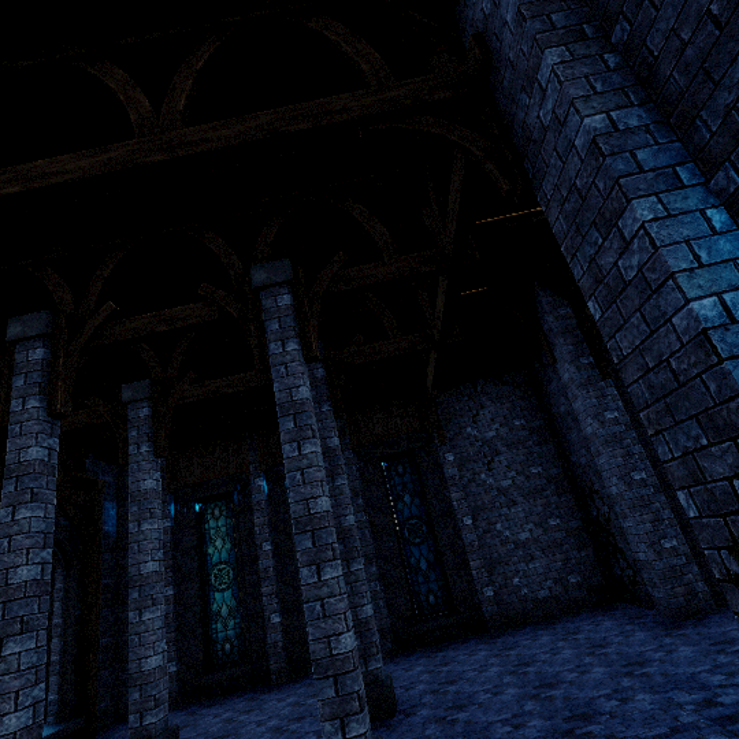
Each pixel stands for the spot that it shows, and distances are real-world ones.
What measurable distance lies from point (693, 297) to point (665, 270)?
24 centimetres

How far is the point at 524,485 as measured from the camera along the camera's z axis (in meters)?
13.1

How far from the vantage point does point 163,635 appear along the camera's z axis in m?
8.27

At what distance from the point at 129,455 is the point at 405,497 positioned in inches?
312

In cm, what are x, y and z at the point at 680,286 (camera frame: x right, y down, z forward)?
(182, -48, 255)

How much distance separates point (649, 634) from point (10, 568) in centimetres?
1083

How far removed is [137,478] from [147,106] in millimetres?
7120

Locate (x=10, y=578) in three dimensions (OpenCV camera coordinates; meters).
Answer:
(-4.65, 2.72, 5.66)

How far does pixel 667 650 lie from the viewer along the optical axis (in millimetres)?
7274

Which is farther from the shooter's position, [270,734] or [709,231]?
[270,734]

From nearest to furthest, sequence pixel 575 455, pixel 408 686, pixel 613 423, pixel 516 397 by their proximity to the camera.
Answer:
1. pixel 408 686
2. pixel 613 423
3. pixel 575 455
4. pixel 516 397

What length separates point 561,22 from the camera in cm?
354

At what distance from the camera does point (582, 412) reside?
36.0 feet

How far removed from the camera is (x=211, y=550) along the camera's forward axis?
1352 centimetres

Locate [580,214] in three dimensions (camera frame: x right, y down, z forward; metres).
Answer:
(1.64, -1.20, 3.41)

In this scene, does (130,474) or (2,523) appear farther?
(130,474)

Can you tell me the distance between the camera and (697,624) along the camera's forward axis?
827 centimetres

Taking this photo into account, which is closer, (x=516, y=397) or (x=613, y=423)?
(x=613, y=423)

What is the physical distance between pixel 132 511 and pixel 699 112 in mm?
10315

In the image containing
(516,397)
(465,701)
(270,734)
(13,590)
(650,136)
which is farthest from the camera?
(516,397)

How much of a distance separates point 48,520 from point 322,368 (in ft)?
18.1

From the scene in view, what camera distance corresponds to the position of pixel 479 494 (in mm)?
13126

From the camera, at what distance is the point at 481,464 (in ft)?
44.2
